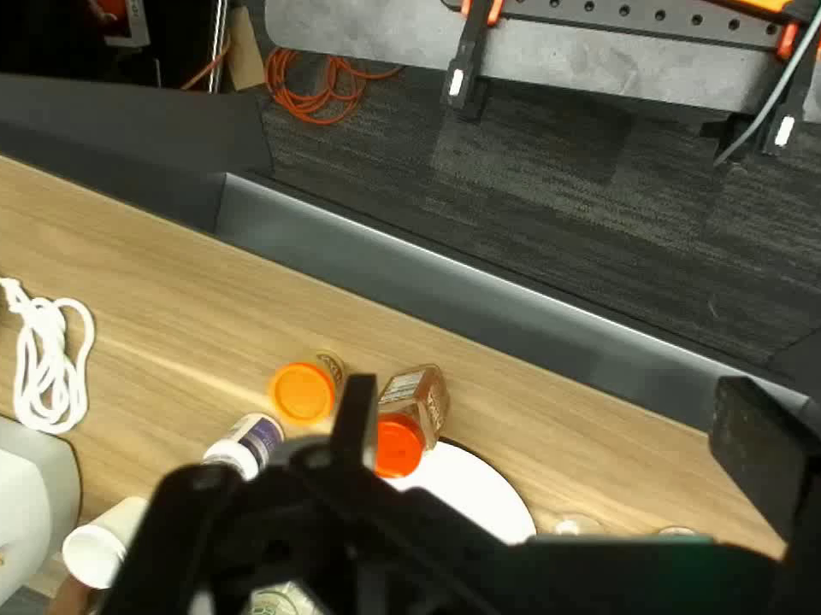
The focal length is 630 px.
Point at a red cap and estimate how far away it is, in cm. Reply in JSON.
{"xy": [401, 442], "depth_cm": 41.7}
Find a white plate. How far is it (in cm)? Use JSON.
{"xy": [454, 475], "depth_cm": 52.0}
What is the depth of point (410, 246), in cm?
136.1
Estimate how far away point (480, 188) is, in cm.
154.0
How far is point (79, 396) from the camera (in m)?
0.587
